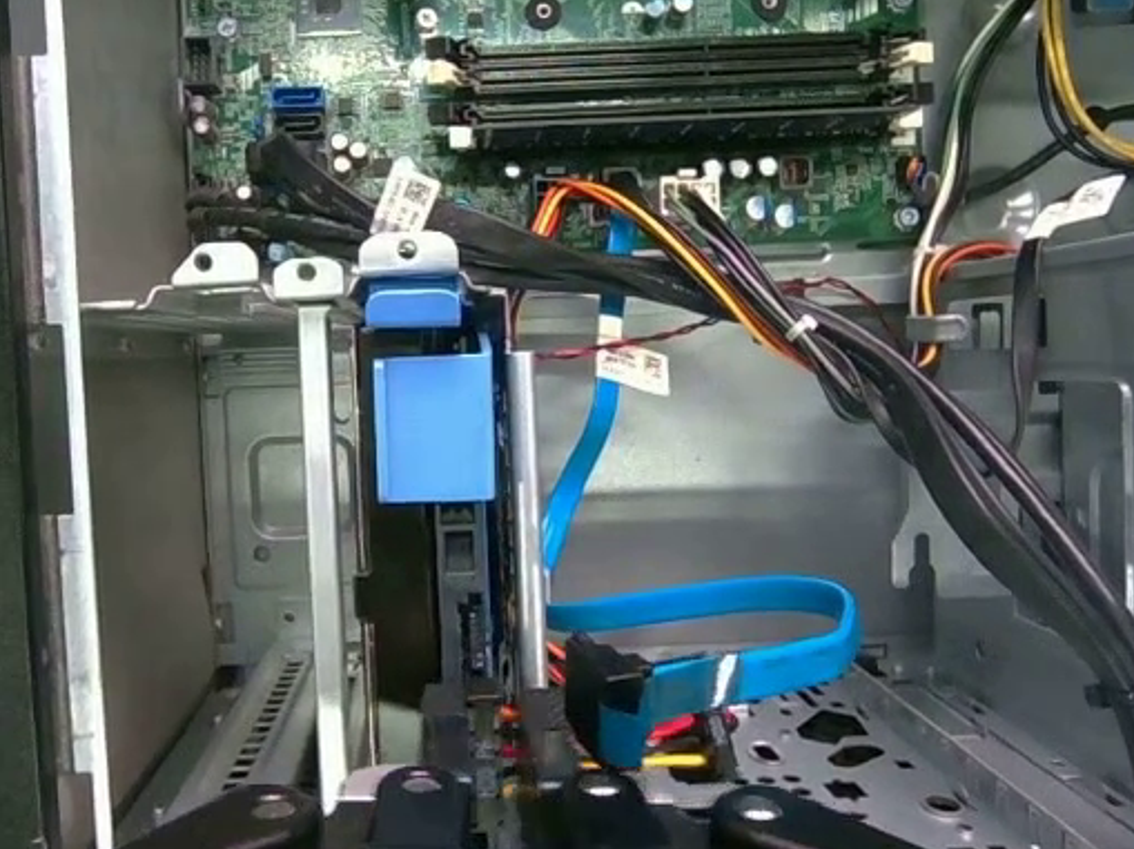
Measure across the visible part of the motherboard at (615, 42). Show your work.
Physical size ≈ 23.7 cm
Opposite edges: (186, 42), (919, 42)
Size in pixels = 919 - 186 = 733 px
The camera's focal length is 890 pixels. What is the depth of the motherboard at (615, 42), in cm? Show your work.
Depth = focal length * physical size / size in pixels = 890 * 23.7 / 733 = 28.8 cm
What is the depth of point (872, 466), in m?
0.32
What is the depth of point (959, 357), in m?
0.26
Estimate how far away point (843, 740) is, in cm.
26.1
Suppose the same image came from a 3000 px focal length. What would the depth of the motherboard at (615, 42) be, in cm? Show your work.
Depth = focal length * physical size / size in pixels = 3000 * 23.7 / 733 = 97.0 cm
